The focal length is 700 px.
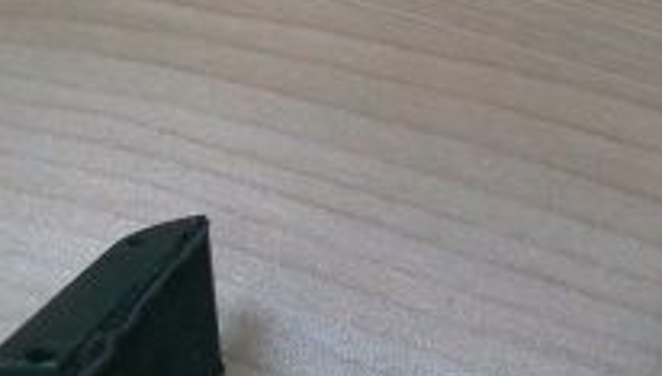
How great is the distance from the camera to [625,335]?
101 millimetres

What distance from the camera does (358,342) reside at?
10.6 centimetres

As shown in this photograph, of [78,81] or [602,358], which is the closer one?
[602,358]

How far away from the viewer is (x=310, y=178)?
0.394 ft

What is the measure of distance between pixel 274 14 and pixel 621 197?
0.240ft

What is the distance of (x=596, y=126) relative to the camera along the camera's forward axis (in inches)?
4.65

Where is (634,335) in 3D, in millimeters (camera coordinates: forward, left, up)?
(101, -46, -23)

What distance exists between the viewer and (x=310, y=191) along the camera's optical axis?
119 mm

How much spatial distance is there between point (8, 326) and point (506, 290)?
0.077m

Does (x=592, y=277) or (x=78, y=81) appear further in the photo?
(x=78, y=81)

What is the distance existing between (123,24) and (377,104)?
5.2cm

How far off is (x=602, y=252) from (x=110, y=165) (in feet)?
0.276

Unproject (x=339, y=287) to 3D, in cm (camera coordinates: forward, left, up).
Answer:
(11.0, -0.2, -1.6)

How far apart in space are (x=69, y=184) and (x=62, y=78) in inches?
0.90

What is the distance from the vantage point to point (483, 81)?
125 millimetres

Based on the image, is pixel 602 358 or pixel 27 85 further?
pixel 27 85

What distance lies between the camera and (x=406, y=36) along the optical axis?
13.2 centimetres

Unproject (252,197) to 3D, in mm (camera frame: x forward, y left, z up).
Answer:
(120, 13, -2)

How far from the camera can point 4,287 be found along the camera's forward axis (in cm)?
11.7

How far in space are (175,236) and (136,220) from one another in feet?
0.123

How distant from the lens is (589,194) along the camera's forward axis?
0.112 m
